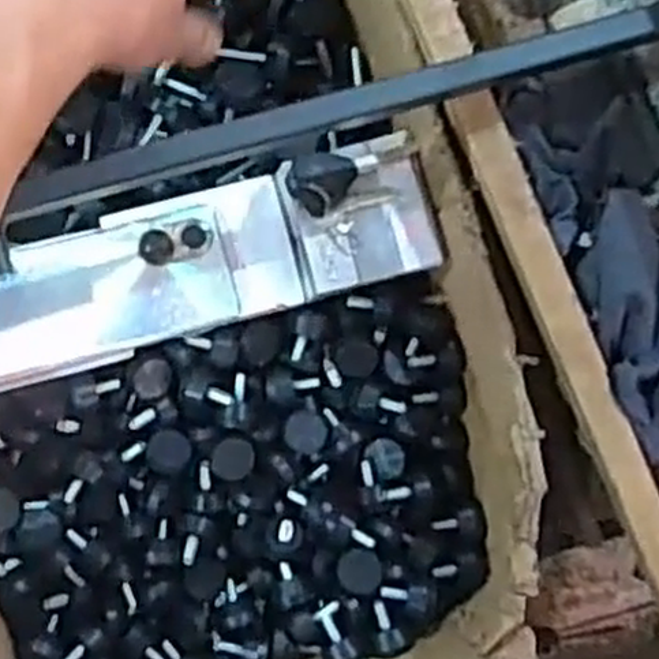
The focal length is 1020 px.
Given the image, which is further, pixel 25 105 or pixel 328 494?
pixel 328 494

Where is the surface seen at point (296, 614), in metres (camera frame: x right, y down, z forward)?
(-0.022, 0.180, 0.651)

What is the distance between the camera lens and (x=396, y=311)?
647 millimetres

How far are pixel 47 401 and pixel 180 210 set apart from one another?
0.146m

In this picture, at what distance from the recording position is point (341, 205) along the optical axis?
0.602 m

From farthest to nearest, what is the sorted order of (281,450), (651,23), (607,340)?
1. (281,450)
2. (607,340)
3. (651,23)

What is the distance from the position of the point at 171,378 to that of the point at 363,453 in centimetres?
13.5

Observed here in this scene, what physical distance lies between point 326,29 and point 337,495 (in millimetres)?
298

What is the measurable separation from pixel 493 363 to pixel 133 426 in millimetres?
225

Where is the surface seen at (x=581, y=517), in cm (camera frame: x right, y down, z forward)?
(16.5, 12.5, 71.0)

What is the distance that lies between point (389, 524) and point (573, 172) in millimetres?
247

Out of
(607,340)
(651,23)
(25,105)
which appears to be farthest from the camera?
(607,340)

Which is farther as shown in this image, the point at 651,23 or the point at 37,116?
the point at 651,23

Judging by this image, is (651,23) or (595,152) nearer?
(651,23)

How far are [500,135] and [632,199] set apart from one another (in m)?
0.076

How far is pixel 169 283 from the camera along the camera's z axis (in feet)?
2.073

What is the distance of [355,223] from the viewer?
61.7cm

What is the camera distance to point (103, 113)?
0.627 m

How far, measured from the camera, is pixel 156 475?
0.644m

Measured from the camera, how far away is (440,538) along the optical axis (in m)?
0.660

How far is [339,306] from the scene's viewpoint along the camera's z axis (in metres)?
0.651

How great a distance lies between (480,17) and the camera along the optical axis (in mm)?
610

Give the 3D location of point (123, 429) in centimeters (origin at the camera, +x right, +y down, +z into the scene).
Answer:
(-13.2, 6.4, 64.4)
